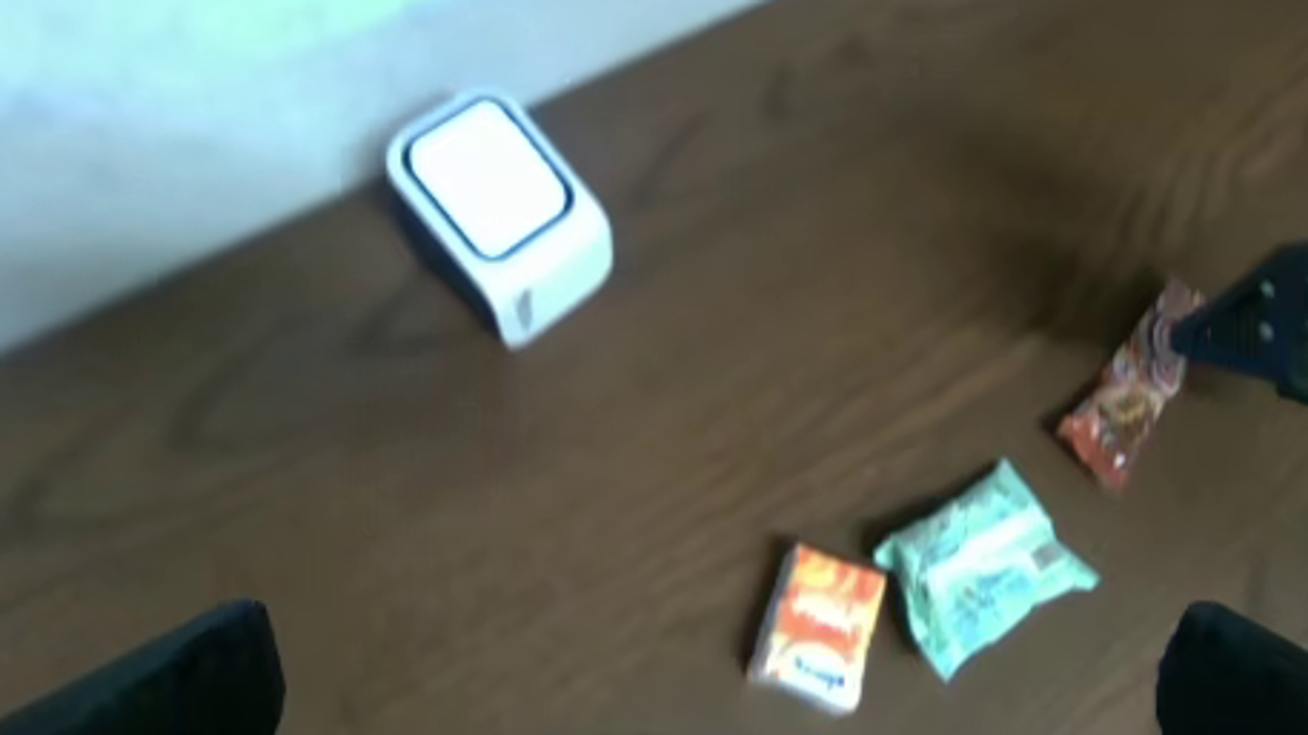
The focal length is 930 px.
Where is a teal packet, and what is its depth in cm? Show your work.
Position in the image: (977, 561)
Edge pixels: (939, 510), (1014, 621)
Size in the image = √((1014 − 939)² + (621 − 510)²) = 134 px
Physical size ≈ 7.1 cm
Depth = focal length × physical size ÷ size in the image = 930 × 7.1 ÷ 134 = 49.3 cm
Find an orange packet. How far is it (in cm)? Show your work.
Position in the image: (831, 590)
Edge pixels: (799, 696), (844, 561)
Size in the image = √((844 − 799)² + (696 − 561)²) = 142 px
Physical size ≈ 7.2 cm
Depth = focal length × physical size ÷ size in the image = 930 × 7.2 ÷ 142 = 47.2 cm
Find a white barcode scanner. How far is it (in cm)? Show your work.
Position in the image: (513, 233)
Edge pixels: (425, 119), (576, 305)
Size in the image = √((576 − 425)² + (305 − 119)²) = 240 px
Physical size ≈ 13.8 cm
Depth = focal length × physical size ÷ size in the image = 930 × 13.8 ÷ 240 = 53.5 cm
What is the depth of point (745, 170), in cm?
65.9
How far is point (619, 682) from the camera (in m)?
0.48
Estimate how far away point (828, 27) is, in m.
0.74
